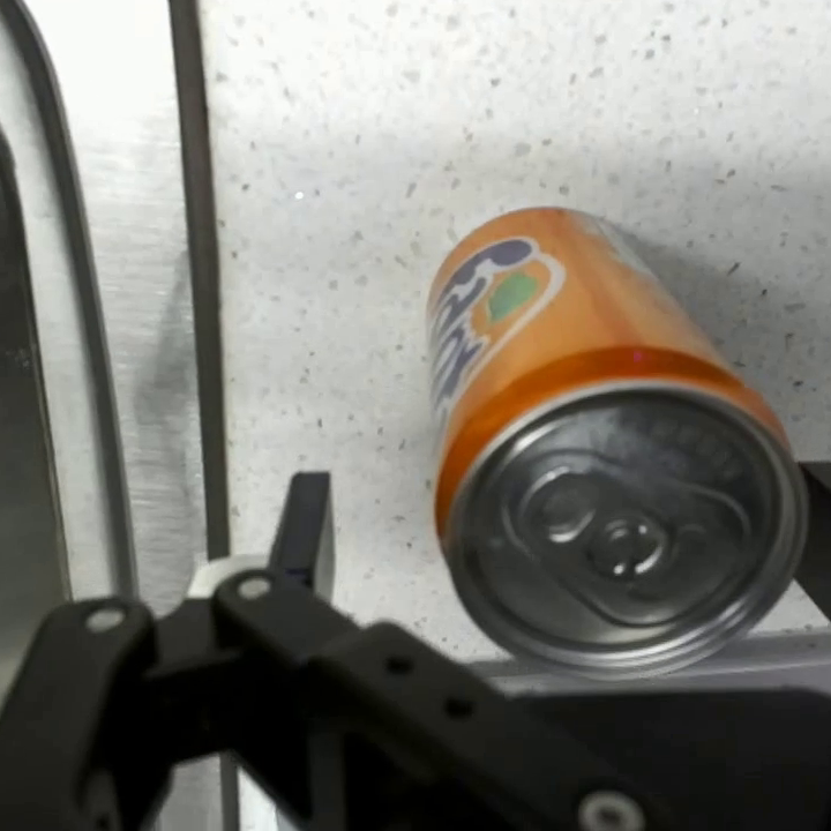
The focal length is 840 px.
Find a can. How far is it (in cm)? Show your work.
Position in the image: (621, 500)
Edges: (440, 448), (784, 434)
Apparent size = √((784 - 440)² + (448 - 434)²) = 344 px
Actual size ≈ 5.0 cm
Distance = focal length · actual size / apparent size = 840 · 5.0 / 344 = 12.2 cm
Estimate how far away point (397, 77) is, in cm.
19.6
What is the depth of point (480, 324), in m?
0.153
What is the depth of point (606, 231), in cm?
19.5
